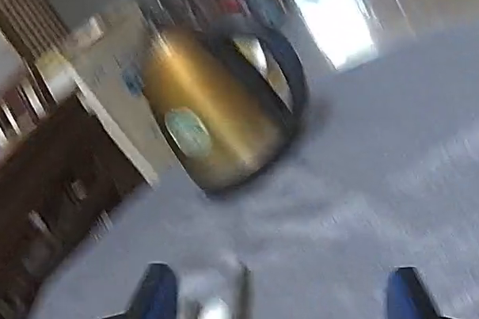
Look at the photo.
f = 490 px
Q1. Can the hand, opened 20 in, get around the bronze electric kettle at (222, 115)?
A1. Yes

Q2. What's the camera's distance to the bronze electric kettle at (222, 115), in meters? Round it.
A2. 0.56 m

